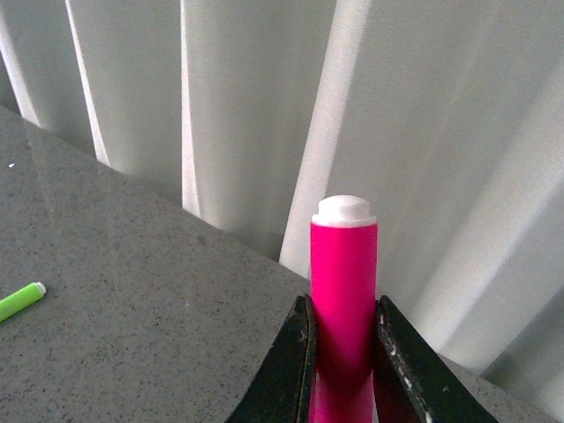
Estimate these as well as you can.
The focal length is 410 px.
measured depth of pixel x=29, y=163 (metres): 0.527
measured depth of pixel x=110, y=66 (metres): 0.439
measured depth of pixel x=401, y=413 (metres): 0.067
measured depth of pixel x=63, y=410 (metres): 0.310
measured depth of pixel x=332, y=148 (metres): 0.317
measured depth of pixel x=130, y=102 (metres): 0.465
